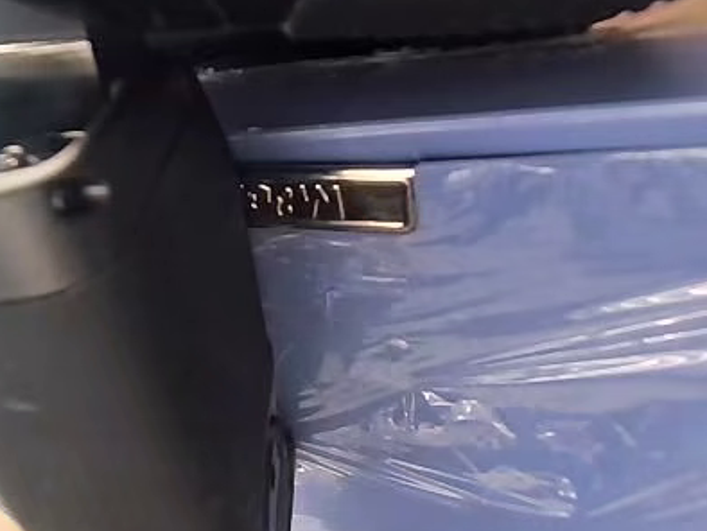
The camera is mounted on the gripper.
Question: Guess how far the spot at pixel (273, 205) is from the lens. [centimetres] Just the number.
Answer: 7.6

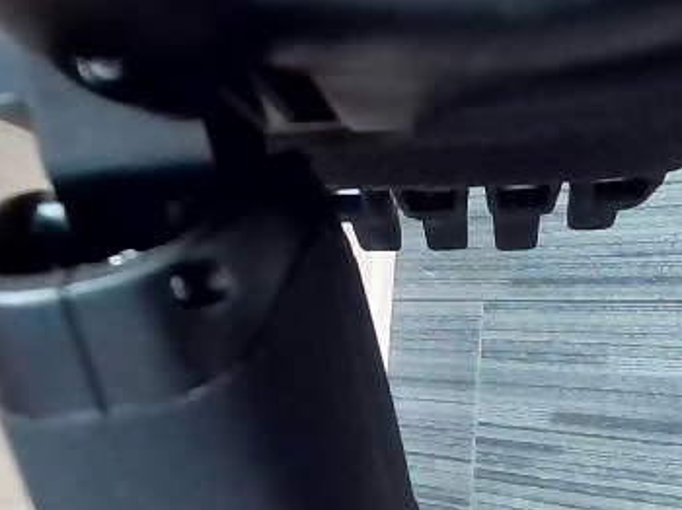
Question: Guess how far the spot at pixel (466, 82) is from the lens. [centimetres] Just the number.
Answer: 5.3

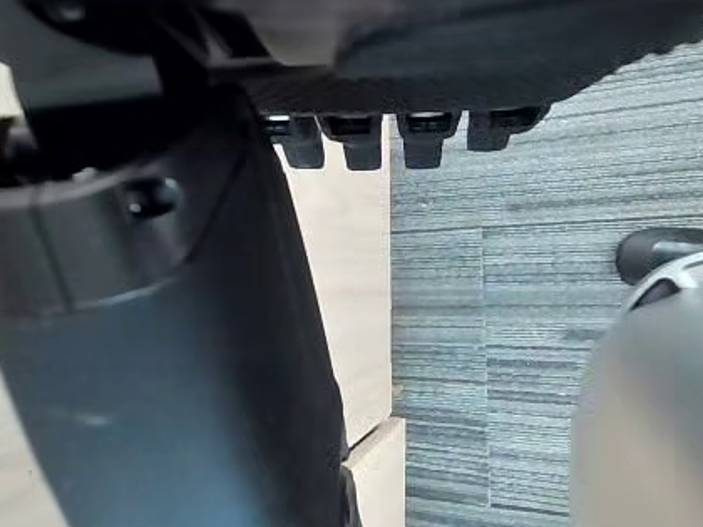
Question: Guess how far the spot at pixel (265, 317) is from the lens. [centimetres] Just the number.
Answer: 6.5

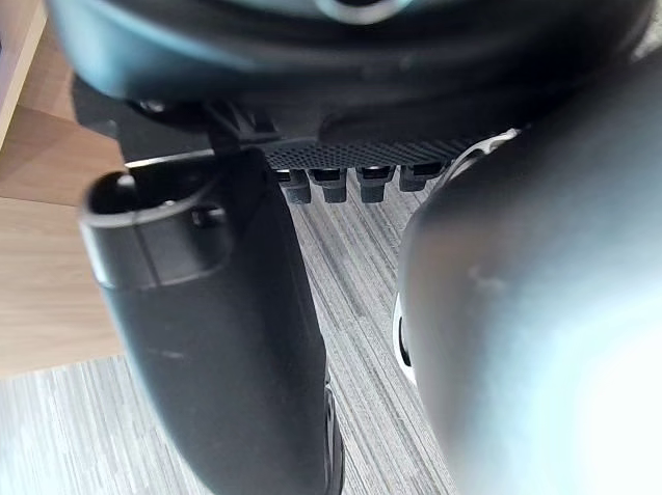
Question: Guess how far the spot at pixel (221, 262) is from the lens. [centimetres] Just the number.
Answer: 5.0

